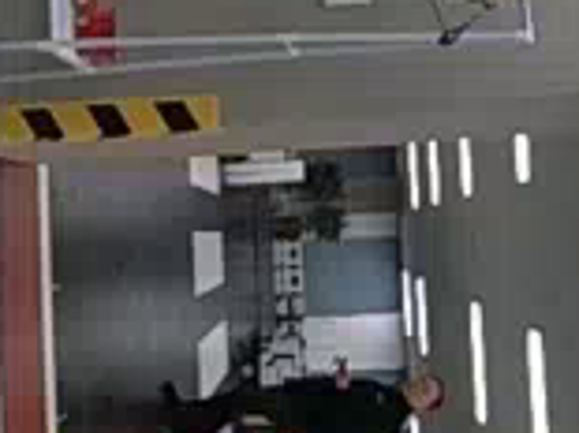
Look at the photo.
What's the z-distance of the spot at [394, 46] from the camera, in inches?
81.6 inches.
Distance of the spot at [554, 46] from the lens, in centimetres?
211.2 centimetres.
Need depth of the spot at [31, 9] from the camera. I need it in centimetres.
216.9 centimetres.
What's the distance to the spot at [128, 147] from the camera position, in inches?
97.8 inches.
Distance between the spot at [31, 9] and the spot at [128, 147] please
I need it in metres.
0.522 metres.
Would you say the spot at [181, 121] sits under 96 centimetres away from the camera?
No.
